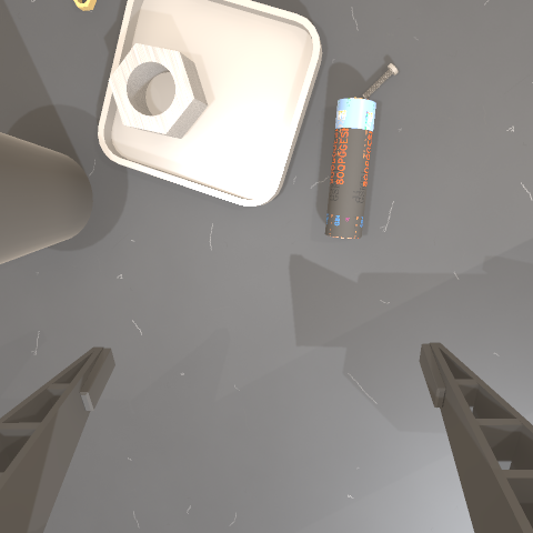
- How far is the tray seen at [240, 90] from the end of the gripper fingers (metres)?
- about 0.162 metres
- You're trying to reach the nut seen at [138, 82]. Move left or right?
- left
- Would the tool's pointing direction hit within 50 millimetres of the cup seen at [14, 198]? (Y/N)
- N
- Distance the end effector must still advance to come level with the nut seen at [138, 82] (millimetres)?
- about 154 millimetres
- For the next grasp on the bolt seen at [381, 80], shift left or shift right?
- right
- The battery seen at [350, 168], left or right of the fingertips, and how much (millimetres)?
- right: 33 millimetres
